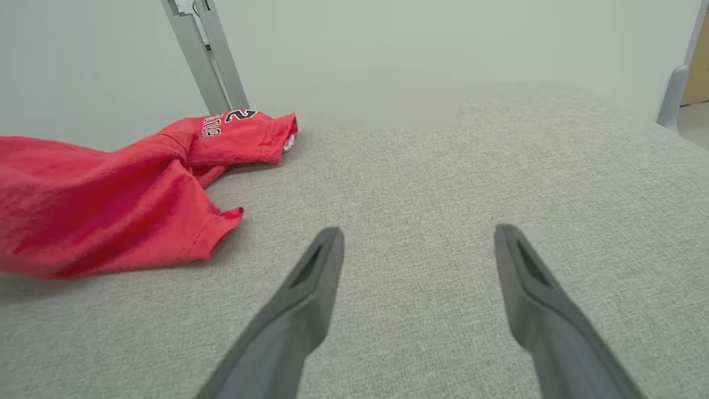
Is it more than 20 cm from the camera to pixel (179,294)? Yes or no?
yes

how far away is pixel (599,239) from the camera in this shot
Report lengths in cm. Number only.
22.8

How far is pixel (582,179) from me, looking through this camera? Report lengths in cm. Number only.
27.9

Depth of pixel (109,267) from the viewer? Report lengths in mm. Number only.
271

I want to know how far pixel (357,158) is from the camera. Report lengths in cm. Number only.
35.3

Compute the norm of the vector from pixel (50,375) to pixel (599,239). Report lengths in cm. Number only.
33.2

